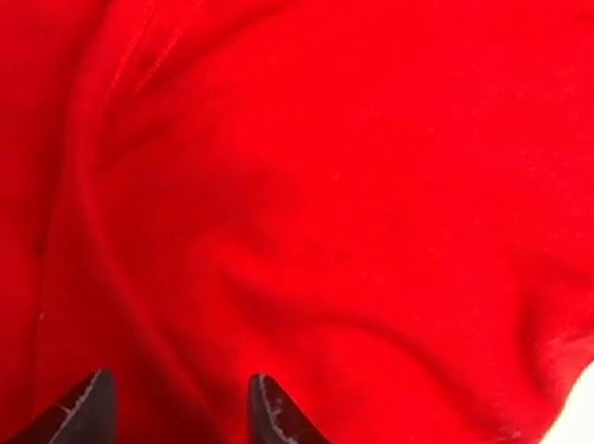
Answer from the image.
point <441, 129> depth: 16.7 cm
estimated depth of point <260, 51>: 15.8 cm
distance between point <557, 248> and point <260, 51>: 7.7 cm
point <25, 167> range from camera: 15.1 cm
